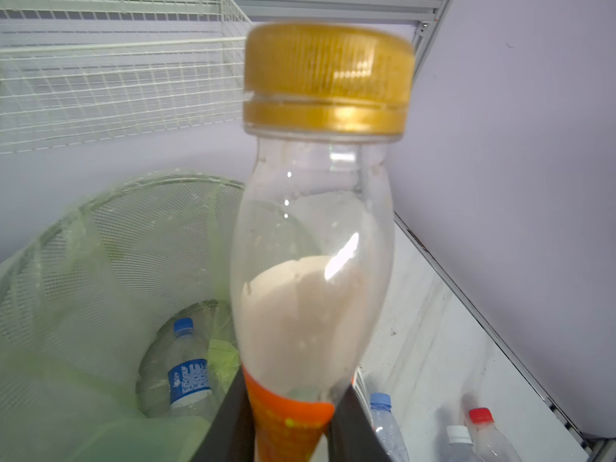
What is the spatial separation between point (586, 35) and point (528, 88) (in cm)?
8.2

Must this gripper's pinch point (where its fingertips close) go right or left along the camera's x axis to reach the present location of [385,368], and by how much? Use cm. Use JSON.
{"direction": "right", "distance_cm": 14.8}

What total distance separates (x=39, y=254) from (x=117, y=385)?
0.639ft

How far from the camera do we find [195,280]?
403 millimetres

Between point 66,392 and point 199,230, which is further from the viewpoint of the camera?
point 199,230

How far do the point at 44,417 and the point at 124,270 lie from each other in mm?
142

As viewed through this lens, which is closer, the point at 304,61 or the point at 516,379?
the point at 304,61

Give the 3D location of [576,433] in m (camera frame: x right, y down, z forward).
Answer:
(0.494, 0.349, 0.516)

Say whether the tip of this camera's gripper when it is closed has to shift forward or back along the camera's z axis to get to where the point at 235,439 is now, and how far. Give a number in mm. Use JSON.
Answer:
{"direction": "back", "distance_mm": 33}

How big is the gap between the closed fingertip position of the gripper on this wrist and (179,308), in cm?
40.6

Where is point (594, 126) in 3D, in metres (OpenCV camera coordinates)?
(0.427, -0.147, 0.415)

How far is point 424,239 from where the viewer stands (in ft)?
2.44

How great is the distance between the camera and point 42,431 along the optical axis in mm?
170

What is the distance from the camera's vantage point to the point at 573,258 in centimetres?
47.9

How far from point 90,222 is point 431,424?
55.7cm

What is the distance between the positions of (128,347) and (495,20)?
2.511 ft

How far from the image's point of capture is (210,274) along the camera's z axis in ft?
1.32

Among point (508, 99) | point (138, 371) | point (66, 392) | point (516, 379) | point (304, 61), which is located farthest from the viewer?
point (516, 379)

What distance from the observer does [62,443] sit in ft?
0.57

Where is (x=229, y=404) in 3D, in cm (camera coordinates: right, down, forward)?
(-2.2, 4.5, 7.1)

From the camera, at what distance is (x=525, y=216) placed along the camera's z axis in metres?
0.52

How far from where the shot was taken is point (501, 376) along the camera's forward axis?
52.9 centimetres

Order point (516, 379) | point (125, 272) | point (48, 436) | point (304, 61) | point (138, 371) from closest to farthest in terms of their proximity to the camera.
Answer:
point (304, 61)
point (48, 436)
point (125, 272)
point (138, 371)
point (516, 379)

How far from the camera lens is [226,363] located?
16.78 inches

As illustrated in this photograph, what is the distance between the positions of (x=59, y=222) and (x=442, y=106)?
2.263 feet

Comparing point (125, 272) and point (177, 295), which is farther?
point (177, 295)

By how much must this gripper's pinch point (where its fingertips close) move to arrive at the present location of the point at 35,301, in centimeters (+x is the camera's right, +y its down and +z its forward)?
(-21.3, 0.4, 10.3)
